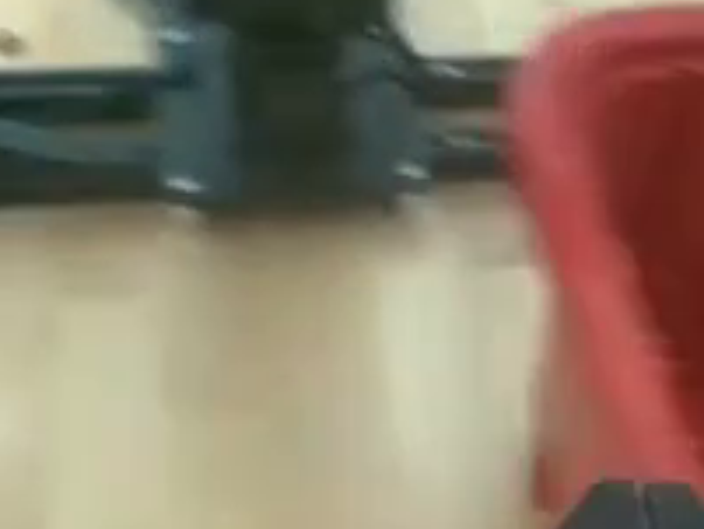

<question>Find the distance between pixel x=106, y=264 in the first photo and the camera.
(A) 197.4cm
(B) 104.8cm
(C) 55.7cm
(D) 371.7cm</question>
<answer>(C) 55.7cm</answer>
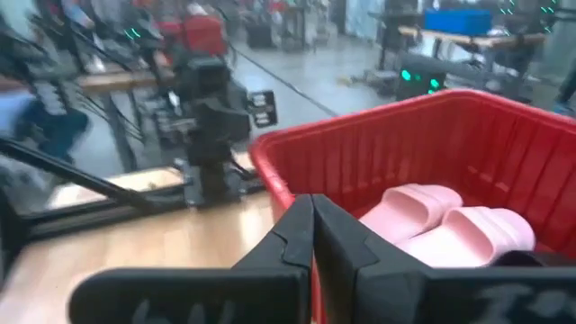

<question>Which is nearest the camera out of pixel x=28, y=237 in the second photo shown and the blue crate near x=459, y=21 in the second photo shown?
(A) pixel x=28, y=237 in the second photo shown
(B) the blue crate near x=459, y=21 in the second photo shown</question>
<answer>(A) pixel x=28, y=237 in the second photo shown</answer>
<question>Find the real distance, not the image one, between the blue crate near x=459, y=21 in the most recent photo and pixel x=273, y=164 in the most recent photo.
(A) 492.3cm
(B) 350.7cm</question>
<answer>(B) 350.7cm</answer>
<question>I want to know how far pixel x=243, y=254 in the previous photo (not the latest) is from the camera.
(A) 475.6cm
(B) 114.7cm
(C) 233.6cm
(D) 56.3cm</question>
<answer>(D) 56.3cm</answer>
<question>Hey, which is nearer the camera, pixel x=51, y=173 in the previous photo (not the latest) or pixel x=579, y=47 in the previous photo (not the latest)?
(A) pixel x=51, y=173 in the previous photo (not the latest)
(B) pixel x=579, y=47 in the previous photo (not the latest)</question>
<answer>(B) pixel x=579, y=47 in the previous photo (not the latest)</answer>
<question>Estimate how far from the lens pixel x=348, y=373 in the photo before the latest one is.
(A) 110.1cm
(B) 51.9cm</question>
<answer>(B) 51.9cm</answer>
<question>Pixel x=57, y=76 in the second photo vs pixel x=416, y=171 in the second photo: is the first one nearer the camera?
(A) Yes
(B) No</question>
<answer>(B) No</answer>
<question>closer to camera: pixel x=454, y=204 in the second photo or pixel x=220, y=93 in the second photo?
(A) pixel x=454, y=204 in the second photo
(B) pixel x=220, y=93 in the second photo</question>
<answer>(B) pixel x=220, y=93 in the second photo</answer>
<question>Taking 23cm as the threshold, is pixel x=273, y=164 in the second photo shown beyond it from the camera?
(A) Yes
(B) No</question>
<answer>(A) Yes</answer>
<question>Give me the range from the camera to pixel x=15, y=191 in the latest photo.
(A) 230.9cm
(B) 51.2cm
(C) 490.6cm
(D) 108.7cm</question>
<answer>(B) 51.2cm</answer>
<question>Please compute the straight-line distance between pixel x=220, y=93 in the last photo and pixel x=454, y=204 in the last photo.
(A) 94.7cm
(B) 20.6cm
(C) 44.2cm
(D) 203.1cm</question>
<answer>(C) 44.2cm</answer>
